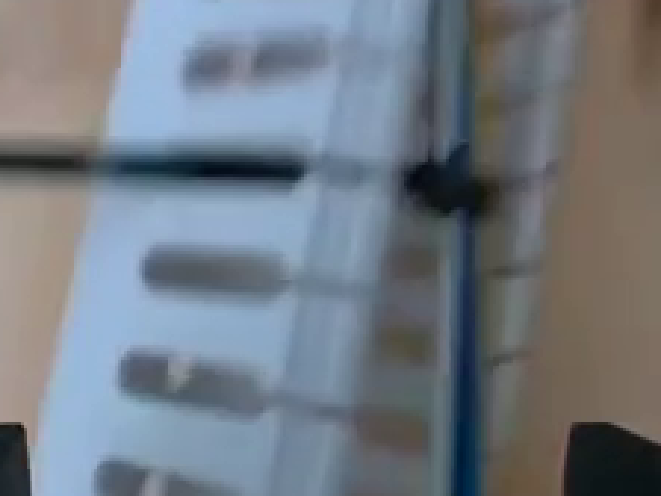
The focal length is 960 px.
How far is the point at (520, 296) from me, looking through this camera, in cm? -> About 15.8 centimeters
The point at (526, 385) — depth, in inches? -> About 6.1 inches
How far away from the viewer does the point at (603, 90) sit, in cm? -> About 16.1 centimeters
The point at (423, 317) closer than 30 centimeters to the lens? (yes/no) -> Yes
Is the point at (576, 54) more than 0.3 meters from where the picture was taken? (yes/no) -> No
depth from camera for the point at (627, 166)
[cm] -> About 15.6 centimeters
